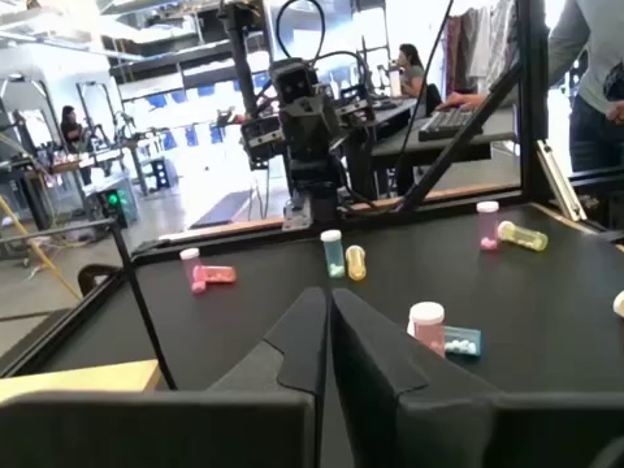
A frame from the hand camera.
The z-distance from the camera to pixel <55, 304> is 9.1 ft.
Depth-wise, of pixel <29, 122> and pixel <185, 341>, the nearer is pixel <185, 341>.
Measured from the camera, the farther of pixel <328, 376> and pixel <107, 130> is pixel <107, 130>.
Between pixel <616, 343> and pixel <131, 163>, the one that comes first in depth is pixel <616, 343>.
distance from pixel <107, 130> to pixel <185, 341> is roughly 15.8 ft
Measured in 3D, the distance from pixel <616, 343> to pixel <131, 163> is 16.3 ft.
